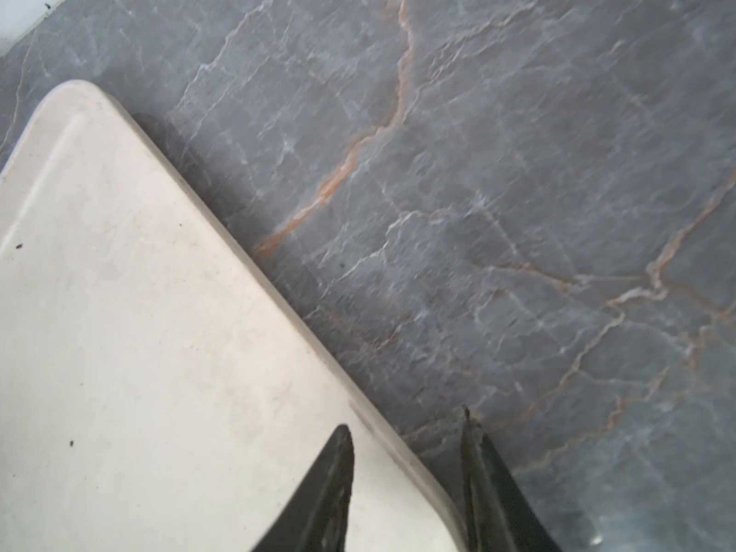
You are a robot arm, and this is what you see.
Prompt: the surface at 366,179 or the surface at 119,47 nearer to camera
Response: the surface at 366,179

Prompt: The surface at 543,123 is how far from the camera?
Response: 8.9 centimetres

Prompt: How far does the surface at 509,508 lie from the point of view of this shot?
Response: 6.2 centimetres

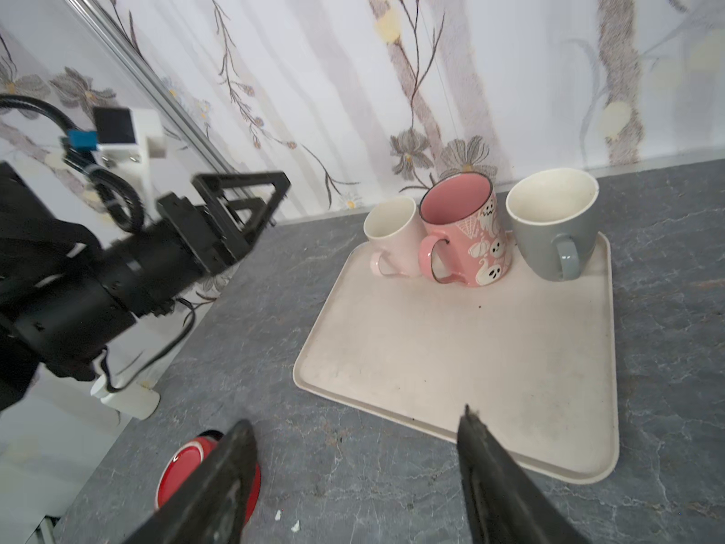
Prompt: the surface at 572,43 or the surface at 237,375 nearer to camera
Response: the surface at 572,43

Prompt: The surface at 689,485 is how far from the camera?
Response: 23.2 centimetres

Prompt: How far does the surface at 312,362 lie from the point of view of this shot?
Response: 47.3 centimetres

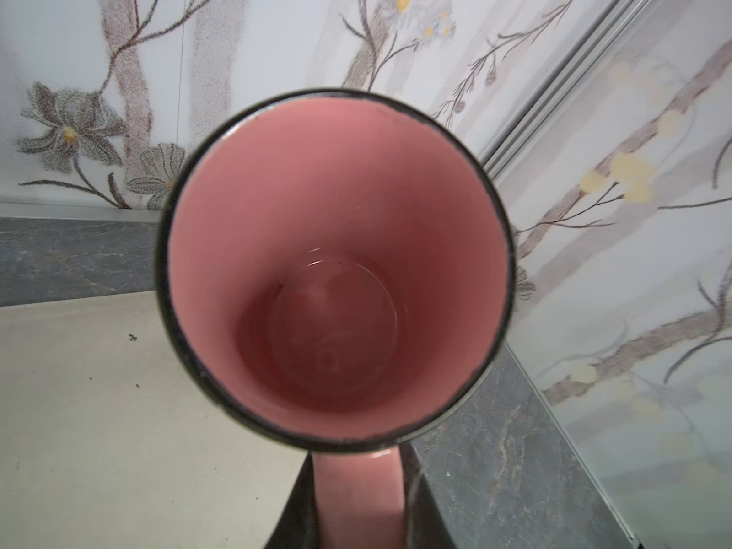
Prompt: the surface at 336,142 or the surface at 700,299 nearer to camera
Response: the surface at 336,142

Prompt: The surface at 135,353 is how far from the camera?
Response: 29.8 centimetres

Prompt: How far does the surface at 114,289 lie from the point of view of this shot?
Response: 32.4 centimetres

